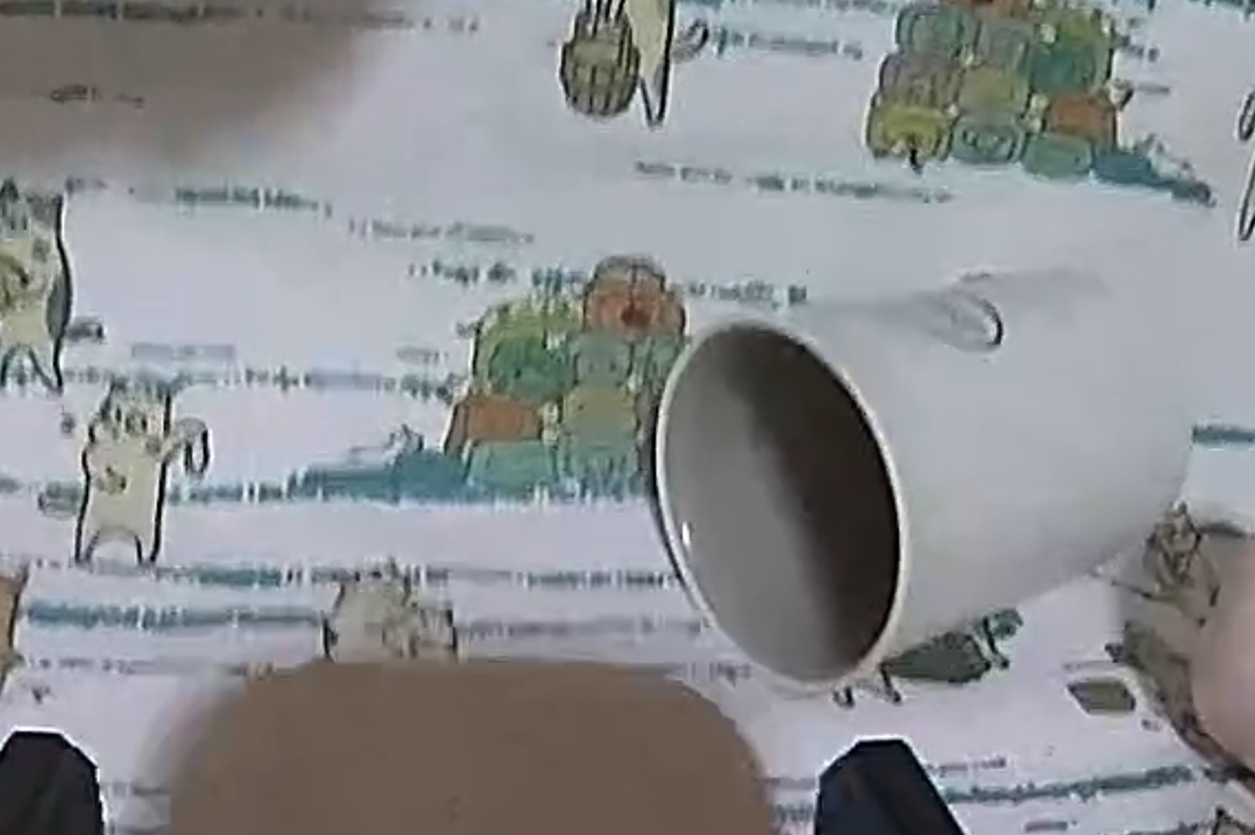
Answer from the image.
The physical width of the white mug located at column 913, row 500 comes out to 7.0 cm.
The camera depth at the white mug located at column 913, row 500 is 24.7 cm.
